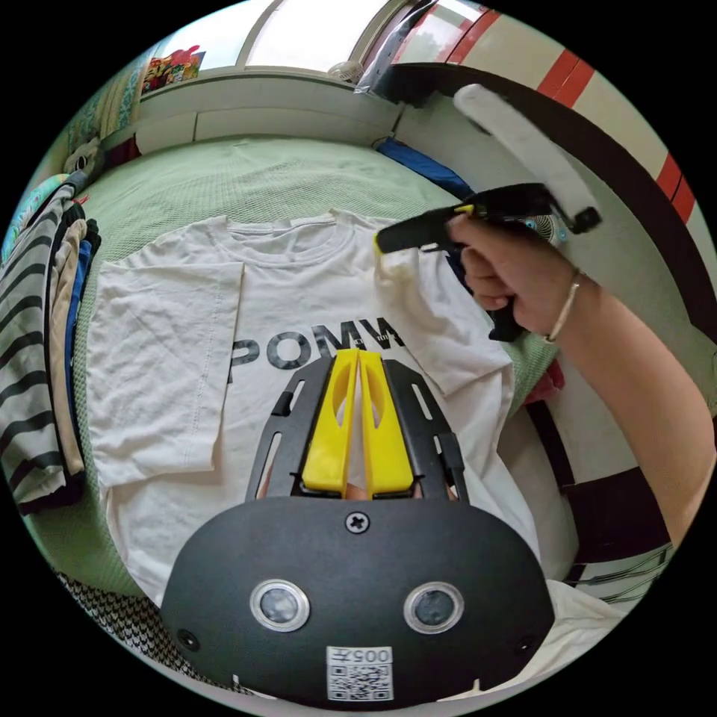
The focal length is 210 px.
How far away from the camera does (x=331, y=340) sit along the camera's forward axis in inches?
8.76

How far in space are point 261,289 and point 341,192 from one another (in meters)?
0.37

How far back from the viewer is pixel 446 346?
262mm

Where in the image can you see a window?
(298, 38)

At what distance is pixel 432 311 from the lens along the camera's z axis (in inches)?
11.05

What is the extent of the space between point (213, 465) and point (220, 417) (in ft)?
0.14

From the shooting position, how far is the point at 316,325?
22.6 cm

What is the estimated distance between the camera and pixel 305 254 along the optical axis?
265 mm

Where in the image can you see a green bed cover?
[246,172]

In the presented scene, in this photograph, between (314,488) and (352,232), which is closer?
(314,488)

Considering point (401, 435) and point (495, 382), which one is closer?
point (401, 435)

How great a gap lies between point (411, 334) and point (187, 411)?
25.4 cm

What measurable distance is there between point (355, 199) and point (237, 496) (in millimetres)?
557

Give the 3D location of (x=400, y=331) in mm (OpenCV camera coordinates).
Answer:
(46, -39, 252)

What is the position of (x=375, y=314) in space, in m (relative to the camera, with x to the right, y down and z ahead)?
(0.015, -0.059, 0.254)

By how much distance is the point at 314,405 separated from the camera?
0.09 metres

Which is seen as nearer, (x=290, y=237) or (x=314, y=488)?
(x=314, y=488)

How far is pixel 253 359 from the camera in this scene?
19.0 cm

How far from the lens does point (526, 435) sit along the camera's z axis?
0.99 meters
